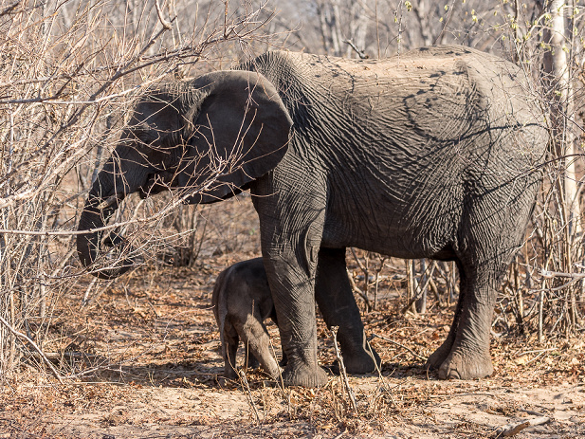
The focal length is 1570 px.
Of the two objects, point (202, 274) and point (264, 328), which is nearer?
point (264, 328)

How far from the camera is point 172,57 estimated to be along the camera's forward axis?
8232 mm

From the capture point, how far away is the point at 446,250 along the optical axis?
12327 millimetres

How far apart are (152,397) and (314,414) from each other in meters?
1.66

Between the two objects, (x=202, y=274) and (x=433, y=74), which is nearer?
(x=433, y=74)

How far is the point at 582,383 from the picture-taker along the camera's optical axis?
11.8m

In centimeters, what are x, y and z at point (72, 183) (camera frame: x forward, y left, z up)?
(3067, 429, 70)

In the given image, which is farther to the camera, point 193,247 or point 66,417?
point 193,247

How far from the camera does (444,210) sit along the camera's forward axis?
1183cm

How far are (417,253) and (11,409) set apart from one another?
3412mm

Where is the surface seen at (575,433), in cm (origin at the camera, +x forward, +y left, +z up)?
(961, -173, -131)

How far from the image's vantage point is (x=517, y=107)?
11.9 metres

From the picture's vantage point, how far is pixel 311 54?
1210 centimetres

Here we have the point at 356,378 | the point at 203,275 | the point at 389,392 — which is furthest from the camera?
the point at 203,275

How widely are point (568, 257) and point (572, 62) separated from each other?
1.73 metres

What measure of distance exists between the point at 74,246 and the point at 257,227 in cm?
1155

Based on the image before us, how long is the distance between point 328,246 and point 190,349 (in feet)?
9.37

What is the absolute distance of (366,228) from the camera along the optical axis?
11965 mm

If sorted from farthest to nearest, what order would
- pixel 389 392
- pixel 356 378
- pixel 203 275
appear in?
pixel 203 275
pixel 356 378
pixel 389 392

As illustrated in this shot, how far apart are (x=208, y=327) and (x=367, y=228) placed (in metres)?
4.64

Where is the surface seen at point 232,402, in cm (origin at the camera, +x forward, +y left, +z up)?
(1109, 42, -129)

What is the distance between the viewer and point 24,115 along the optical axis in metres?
11.1

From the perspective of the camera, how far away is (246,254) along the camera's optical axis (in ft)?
76.6
